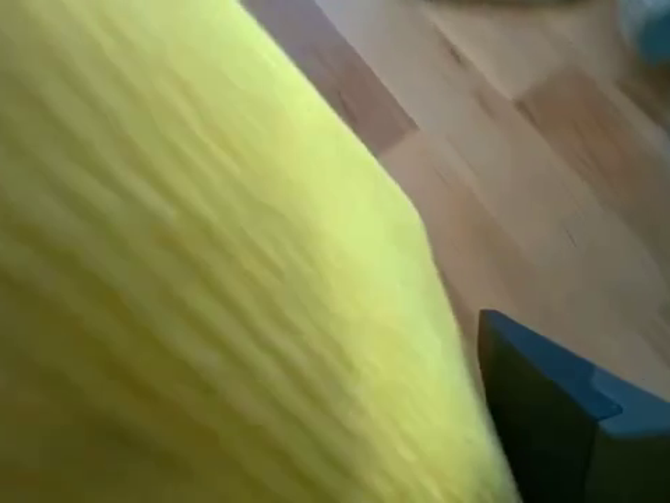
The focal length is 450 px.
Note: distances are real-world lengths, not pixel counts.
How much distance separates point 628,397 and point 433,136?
19.4 centimetres

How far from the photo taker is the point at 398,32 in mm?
262

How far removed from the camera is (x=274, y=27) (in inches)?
11.43

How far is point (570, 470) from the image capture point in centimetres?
6.2

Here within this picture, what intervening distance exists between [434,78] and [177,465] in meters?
0.247

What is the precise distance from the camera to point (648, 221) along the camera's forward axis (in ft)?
0.632

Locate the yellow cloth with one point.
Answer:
[164, 253]

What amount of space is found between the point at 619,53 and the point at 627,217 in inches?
3.56

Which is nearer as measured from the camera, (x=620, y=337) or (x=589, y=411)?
(x=589, y=411)

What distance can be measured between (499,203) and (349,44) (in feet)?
0.441

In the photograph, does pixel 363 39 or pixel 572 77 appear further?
pixel 363 39

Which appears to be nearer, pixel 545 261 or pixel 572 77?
pixel 545 261

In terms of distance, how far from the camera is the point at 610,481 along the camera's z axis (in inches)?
2.07

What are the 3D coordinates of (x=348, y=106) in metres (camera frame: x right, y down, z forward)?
(0.008, -0.082, 0.257)

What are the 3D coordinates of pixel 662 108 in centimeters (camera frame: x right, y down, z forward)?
(16.0, -7.0, 20.5)

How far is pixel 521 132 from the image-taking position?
223 millimetres

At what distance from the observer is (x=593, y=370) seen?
7.0cm

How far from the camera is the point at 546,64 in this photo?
229 mm
